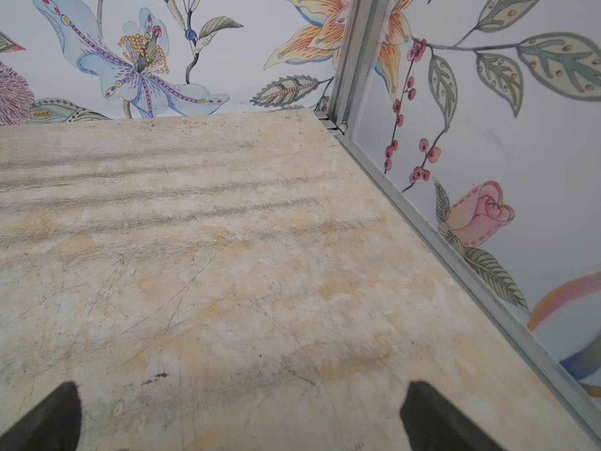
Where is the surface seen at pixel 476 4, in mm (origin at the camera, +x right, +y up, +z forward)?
(163, 197, 346)

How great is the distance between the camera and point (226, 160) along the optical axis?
37.5 centimetres

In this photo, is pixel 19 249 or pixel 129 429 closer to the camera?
pixel 129 429

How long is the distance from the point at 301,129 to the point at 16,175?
34.9 centimetres

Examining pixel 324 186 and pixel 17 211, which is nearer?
pixel 17 211

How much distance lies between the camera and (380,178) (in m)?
0.45

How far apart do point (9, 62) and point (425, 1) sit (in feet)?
1.58

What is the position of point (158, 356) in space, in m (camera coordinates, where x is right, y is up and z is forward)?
(-0.088, -0.075, 0.192)

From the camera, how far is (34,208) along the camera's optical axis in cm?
26.2

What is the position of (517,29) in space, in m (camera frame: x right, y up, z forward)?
(0.179, 0.155, 0.315)

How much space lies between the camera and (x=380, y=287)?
0.27 metres

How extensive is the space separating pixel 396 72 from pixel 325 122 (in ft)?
0.38

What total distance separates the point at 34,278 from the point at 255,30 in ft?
1.20

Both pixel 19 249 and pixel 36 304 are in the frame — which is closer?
pixel 36 304

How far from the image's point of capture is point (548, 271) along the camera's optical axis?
314 mm

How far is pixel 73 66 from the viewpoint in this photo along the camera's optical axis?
353 mm

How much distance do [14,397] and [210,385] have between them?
0.358 ft

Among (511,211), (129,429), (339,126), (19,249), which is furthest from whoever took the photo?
(339,126)

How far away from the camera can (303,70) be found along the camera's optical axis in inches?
18.69

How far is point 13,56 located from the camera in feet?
1.06

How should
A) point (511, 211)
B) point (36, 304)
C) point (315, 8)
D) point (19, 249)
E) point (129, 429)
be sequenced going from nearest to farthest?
point (129, 429)
point (36, 304)
point (19, 249)
point (511, 211)
point (315, 8)

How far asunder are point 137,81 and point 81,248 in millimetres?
248

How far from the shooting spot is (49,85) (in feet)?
1.16
